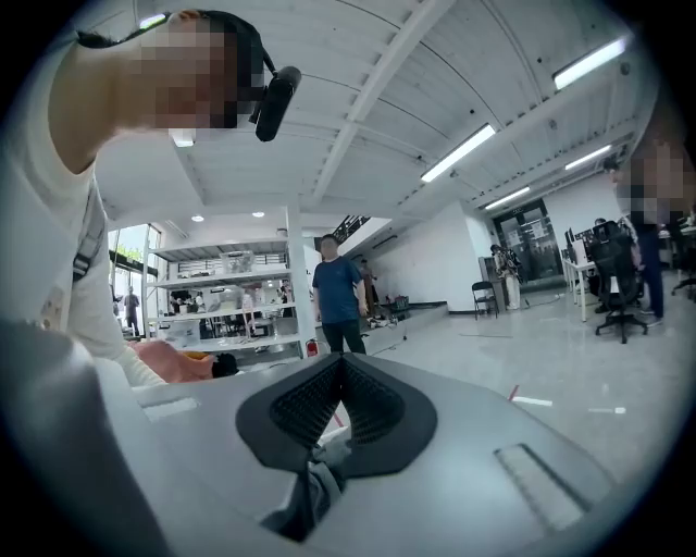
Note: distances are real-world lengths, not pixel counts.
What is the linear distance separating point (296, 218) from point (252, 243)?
950mm

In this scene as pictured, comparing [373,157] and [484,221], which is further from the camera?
[484,221]

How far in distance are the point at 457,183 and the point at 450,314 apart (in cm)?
318.4

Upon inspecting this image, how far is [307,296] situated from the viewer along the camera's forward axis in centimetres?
236.3

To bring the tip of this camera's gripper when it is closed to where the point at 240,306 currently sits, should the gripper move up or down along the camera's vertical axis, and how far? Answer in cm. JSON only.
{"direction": "down", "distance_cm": 32.8}

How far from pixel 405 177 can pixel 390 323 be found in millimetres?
2728

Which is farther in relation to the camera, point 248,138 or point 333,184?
point 333,184

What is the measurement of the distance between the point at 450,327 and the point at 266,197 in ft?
13.681

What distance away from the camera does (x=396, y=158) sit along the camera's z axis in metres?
2.166

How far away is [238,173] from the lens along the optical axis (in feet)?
6.231

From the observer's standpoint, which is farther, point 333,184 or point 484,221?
point 484,221

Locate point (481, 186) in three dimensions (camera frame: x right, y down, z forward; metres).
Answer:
(3.216, -2.111, 3.028)

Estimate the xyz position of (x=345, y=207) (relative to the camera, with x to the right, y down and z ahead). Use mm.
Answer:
(-42, -1347, 3163)

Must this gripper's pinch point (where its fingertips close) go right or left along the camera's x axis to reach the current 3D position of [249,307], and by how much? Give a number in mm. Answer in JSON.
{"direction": "left", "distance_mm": 1124}

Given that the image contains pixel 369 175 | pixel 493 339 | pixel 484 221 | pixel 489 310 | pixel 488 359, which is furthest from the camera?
pixel 484 221

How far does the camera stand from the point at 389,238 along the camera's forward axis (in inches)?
220.08

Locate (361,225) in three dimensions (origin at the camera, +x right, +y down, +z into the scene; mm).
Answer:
(496, -1697, 5594)

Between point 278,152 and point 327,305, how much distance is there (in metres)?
2.026

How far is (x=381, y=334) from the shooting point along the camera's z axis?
271.1 centimetres

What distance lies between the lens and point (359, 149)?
1943 millimetres

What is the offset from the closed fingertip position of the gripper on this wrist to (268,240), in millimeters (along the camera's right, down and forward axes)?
(-996, -475, 1837)

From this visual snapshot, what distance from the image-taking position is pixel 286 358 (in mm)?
2137

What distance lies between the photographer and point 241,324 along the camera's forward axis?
13.587 feet

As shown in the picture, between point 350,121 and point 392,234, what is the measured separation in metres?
4.370

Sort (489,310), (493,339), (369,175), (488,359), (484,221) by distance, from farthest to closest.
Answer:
(484,221)
(489,310)
(369,175)
(493,339)
(488,359)

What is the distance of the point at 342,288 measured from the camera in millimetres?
1699

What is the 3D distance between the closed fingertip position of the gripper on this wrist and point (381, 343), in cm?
284.6
